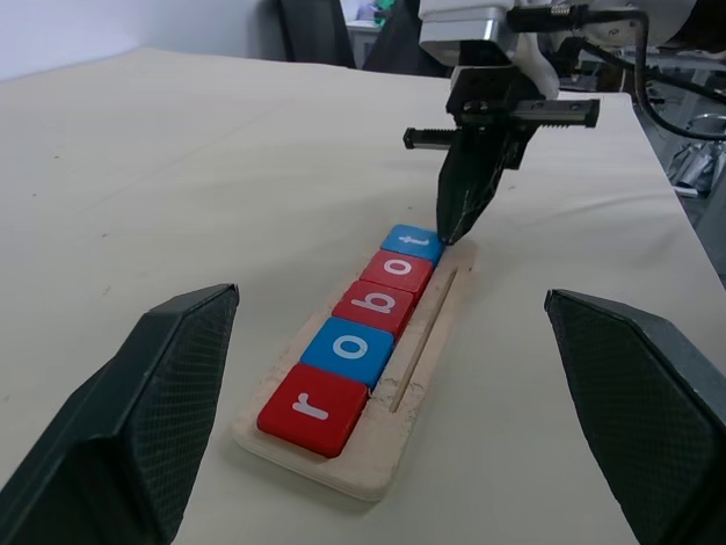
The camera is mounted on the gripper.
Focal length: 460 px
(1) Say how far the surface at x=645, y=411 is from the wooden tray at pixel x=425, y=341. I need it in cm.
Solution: They're about 14.2 centimetres apart.
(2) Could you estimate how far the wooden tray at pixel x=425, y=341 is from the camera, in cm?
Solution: It's about 21.0 centimetres away.
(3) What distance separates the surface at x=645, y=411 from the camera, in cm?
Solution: Close to 6.9 centimetres.
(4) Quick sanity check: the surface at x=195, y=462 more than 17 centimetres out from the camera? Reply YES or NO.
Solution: NO
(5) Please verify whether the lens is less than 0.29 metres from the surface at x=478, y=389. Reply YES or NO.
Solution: YES
